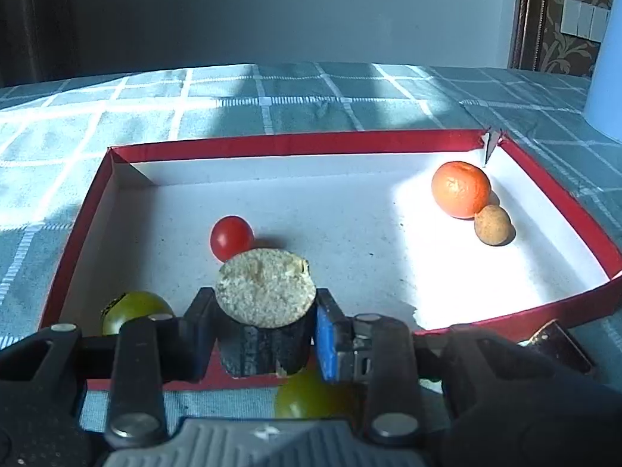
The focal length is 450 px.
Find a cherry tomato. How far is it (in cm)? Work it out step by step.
Location: (231, 237)
Edge pixels: (209, 247), (250, 226)
Span in the image = √((250 - 209)² + (247 - 226)²) = 46 px
Real span ≈ 2.6 cm
Depth = focal length × real span / span in the image = 450 × 2.6 / 46 = 25.4 cm
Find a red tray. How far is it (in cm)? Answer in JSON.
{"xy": [569, 200], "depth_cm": 26.0}
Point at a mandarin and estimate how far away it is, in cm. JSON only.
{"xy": [460, 189], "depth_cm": 28.4}
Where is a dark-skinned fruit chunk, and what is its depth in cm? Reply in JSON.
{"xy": [266, 316], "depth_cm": 12.9}
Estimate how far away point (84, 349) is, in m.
0.09
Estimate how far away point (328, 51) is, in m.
1.13
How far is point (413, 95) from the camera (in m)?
0.52
